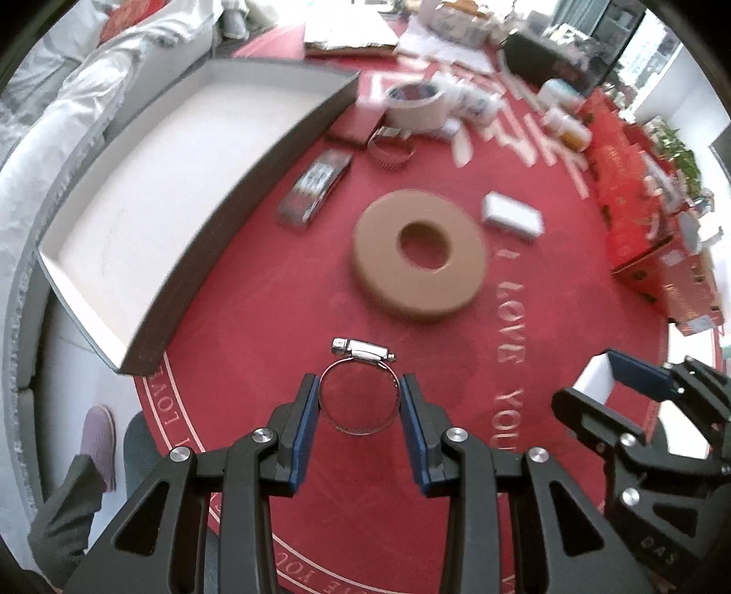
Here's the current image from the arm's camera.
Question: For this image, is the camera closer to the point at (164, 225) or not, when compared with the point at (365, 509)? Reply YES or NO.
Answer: NO

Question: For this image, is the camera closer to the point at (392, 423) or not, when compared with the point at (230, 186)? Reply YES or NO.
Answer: YES

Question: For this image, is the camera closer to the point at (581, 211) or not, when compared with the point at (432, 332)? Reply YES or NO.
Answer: NO

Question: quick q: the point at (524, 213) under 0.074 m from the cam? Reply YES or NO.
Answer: NO

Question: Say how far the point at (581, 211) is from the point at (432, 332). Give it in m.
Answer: 0.223 m

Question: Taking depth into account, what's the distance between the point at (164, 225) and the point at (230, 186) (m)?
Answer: 0.059 m

